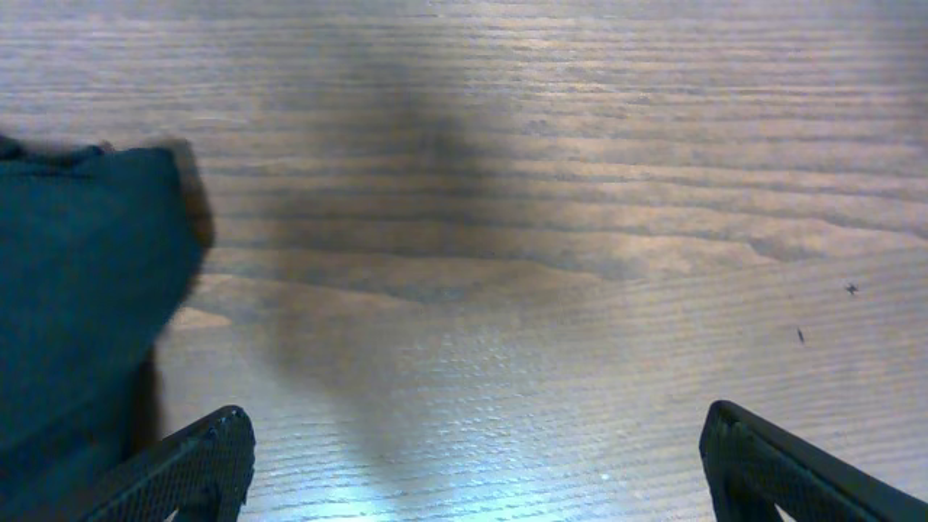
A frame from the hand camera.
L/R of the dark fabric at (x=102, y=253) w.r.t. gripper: left
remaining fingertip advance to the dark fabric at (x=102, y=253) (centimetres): 7.7
